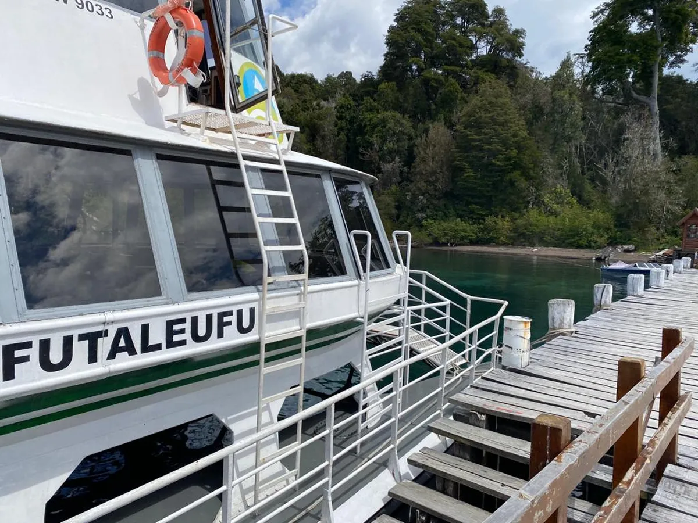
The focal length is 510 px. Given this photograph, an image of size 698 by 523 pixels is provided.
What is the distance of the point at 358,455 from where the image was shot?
4938mm

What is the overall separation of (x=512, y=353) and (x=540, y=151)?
5142 cm

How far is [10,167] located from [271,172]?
7.20 ft

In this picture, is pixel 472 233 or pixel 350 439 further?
pixel 472 233

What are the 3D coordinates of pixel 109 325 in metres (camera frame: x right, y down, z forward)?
(-1.53, 0.41, 3.27)

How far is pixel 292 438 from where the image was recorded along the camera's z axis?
5.56 metres

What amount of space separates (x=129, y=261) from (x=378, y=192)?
5210 centimetres

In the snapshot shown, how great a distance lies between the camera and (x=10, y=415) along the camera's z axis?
2967 millimetres

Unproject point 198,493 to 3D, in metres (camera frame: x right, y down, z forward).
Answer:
(-1.35, 2.07, 4.58)

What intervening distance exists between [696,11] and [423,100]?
2790cm

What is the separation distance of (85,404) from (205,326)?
0.93 m

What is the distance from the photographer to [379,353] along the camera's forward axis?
19.4 feet

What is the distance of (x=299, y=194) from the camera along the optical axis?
514cm

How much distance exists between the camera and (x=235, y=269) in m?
4.26

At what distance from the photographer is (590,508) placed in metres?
4.00

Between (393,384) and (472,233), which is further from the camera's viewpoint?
(472,233)

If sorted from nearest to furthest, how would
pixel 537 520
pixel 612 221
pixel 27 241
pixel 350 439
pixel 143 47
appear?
pixel 537 520, pixel 27 241, pixel 143 47, pixel 350 439, pixel 612 221

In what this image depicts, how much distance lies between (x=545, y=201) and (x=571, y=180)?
5.36m

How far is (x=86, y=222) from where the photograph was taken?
142 inches

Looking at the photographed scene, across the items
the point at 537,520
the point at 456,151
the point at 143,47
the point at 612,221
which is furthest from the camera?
the point at 456,151

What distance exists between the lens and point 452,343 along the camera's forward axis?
536 centimetres

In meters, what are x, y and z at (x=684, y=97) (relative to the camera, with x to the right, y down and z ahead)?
(34.78, -17.04, 53.28)
